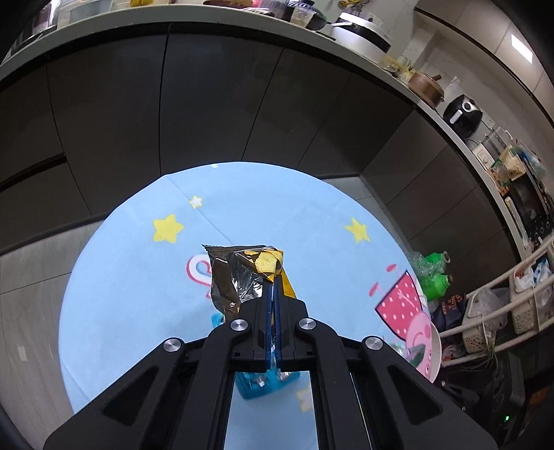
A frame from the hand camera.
The point at <351, 303> — depth in millimetres? Roughly is fine. Answer in JSON.
Answer: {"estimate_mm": 267}
Would you say the point at <278, 373> sits under 400 millimetres away from the camera? Answer in JSON.
Answer: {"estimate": true}
Distance from the point at <278, 373> to the point at <365, 174> in millimetres? Roughly is fine. Answer in JSON.
Answer: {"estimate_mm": 1584}
Depth estimate for the point at <316, 66>, please. (Unit: millimetres) Roughly is fine. Answer in JSON.
Answer: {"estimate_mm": 561}
Is the point at <396, 207> further away from the camera than the point at <362, 215>? Answer in JSON.
Answer: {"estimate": true}
